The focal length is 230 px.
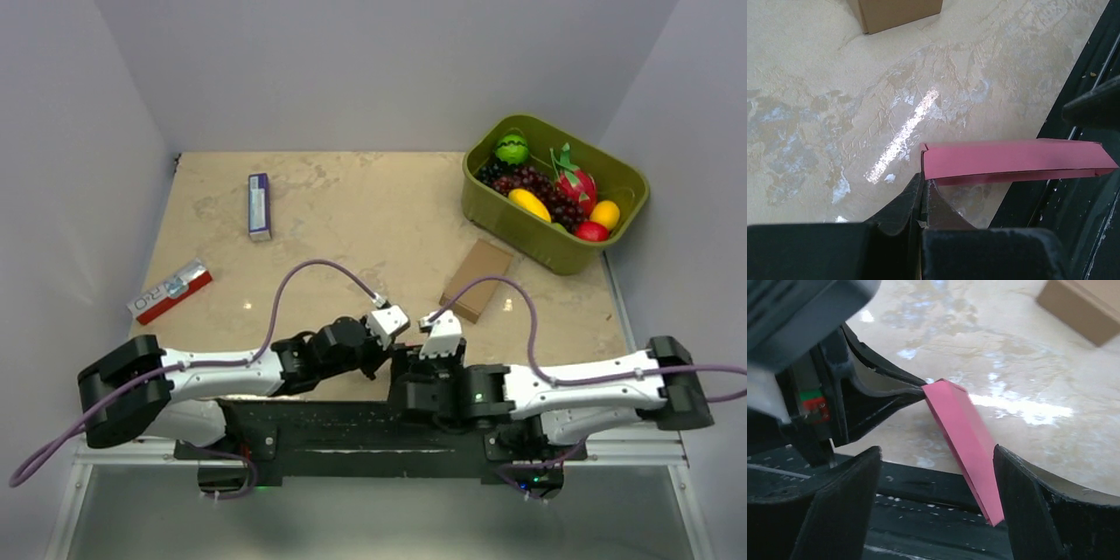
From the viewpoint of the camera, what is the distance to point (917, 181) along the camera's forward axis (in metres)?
0.13

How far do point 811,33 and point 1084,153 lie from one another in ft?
0.94

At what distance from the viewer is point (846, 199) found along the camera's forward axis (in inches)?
8.48

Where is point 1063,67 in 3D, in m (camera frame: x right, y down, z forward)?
(0.154, -0.091, 0.276)

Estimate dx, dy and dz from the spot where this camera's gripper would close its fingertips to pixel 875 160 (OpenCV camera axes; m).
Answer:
(-0.054, -0.006, 0.078)

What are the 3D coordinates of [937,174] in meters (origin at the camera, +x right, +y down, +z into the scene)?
(0.000, 0.020, 0.140)

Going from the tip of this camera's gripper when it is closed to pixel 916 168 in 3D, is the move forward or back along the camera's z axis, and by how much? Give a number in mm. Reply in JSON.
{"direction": "forward", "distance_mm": 81}

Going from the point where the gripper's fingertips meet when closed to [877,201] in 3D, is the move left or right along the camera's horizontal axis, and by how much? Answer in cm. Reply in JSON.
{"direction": "left", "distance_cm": 4.9}

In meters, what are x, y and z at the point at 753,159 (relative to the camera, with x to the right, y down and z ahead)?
(-0.175, 0.016, 0.214)

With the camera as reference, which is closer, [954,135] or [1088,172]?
[1088,172]

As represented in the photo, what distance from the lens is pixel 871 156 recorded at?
22.7 centimetres

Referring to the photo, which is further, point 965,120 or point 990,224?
point 965,120

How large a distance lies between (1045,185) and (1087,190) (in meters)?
0.04

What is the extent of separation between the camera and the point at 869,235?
0.122 ft

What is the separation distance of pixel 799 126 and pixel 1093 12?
0.39 meters

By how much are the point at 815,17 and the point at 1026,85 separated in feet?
0.83

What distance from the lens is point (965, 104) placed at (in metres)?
0.25

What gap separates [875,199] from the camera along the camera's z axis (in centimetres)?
21.8

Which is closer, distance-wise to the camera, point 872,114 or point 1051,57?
point 872,114

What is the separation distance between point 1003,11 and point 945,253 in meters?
0.32

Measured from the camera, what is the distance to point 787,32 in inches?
9.71

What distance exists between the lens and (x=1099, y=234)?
22.8 cm

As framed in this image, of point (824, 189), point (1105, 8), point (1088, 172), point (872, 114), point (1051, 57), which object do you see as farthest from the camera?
point (1105, 8)

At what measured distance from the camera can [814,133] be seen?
22.5 cm

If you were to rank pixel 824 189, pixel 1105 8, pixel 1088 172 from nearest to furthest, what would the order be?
pixel 1088 172 → pixel 824 189 → pixel 1105 8

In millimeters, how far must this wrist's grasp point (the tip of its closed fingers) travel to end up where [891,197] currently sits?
86

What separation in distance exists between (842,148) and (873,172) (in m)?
0.04
